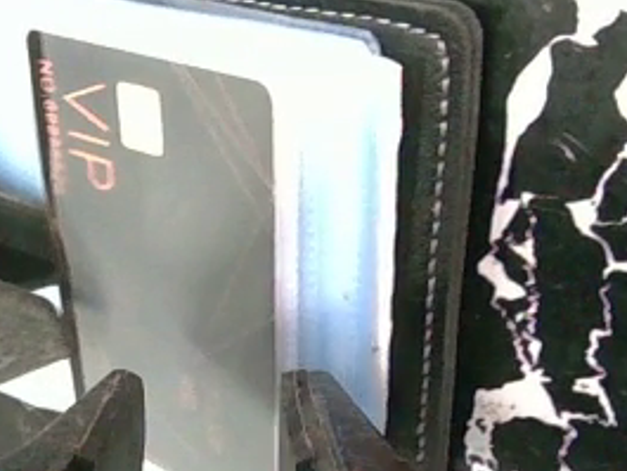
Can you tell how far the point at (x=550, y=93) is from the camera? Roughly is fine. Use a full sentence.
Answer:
The range from the camera to the point at (x=550, y=93) is 5 inches.
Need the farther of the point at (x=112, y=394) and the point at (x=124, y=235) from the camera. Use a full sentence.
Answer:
Comparing the point at (x=124, y=235) and the point at (x=112, y=394), the more distant object is the point at (x=124, y=235).
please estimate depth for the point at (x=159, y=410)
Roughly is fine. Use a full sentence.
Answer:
The range from the camera to the point at (x=159, y=410) is 7 inches.
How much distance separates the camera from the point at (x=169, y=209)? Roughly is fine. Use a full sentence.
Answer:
In camera coordinates, the point at (x=169, y=209) has a depth of 6 inches.
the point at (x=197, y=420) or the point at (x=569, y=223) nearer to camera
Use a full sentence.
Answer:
Comparing the point at (x=197, y=420) and the point at (x=569, y=223), the smaller distance from the camera belongs to the point at (x=569, y=223).
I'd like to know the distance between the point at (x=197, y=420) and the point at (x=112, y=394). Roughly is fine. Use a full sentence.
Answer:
The point at (x=112, y=394) lies at a distance from the point at (x=197, y=420) of about 2 inches.
